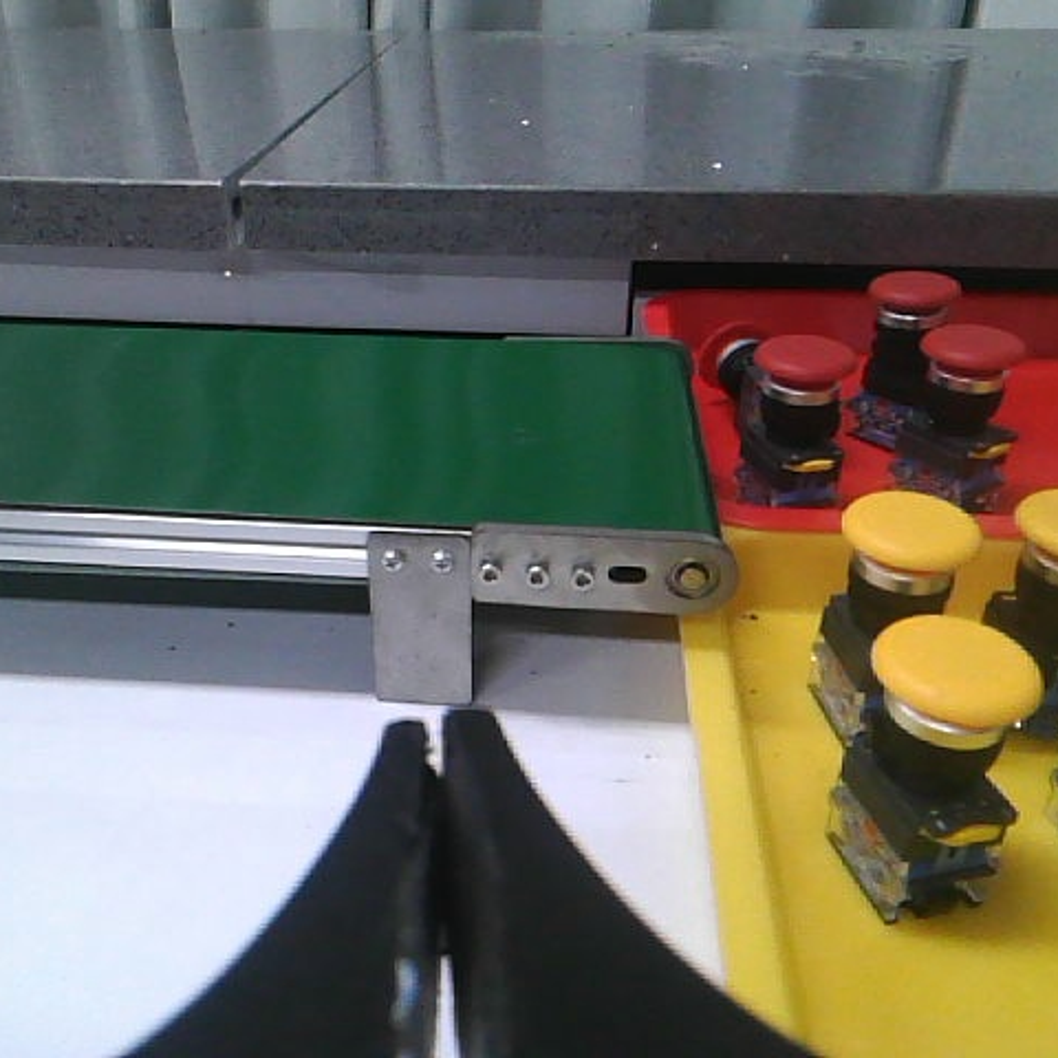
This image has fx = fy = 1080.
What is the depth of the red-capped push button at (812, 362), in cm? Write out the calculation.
Physical size ~ 3.6 cm
Edge pixels: (757, 362), (854, 362)
Size in pixels = 854 - 757 = 97 px
Depth = focal length * physical size / size in pixels = 1080 * 3.6 / 97 = 40.1 cm
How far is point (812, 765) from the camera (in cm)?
34.3
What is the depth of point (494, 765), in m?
0.10
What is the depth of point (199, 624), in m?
0.41
